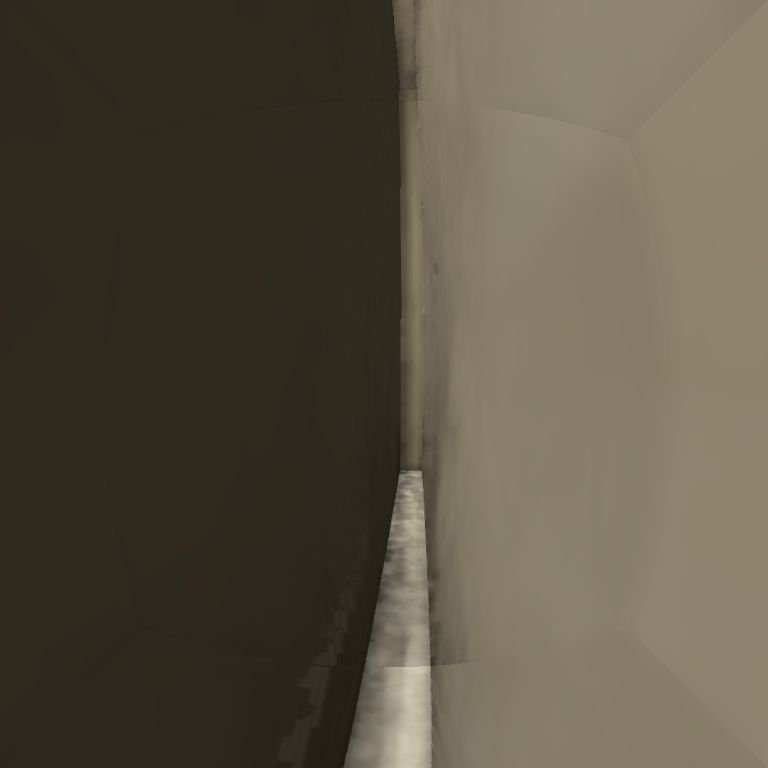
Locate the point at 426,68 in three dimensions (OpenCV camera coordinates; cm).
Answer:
(11.1, -82.7, 68.6)

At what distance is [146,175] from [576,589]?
0.543ft

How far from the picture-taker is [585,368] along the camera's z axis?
0.084 m

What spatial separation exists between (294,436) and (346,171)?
30.6 cm

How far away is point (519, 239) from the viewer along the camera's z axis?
137 millimetres

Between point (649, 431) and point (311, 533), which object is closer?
point (649, 431)

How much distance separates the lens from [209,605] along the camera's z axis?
0.357ft

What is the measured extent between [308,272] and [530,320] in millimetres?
168

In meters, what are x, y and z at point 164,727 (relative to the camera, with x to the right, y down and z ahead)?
(-0.071, 0.111, 0.062)

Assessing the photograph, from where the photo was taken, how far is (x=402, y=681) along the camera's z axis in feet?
1.533

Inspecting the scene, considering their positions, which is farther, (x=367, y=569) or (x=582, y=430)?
(x=367, y=569)

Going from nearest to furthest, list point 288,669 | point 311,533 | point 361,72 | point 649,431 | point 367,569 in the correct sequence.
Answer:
point 649,431, point 288,669, point 311,533, point 361,72, point 367,569

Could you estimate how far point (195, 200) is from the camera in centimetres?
10.3

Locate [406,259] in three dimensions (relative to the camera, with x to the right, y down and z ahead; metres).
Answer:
(0.121, -0.669, 1.857)

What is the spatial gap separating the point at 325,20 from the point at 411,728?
2.841 feet

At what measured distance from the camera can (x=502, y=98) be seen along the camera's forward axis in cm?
13.0

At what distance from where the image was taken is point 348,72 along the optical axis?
0.327 m

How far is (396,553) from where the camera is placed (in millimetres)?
967

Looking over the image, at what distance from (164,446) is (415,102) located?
2522 millimetres

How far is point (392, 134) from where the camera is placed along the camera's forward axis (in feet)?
3.787

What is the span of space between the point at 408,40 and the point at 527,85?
246.2cm

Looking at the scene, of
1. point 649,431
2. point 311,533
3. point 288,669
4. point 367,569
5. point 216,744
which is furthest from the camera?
point 367,569

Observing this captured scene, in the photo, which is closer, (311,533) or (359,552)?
(311,533)
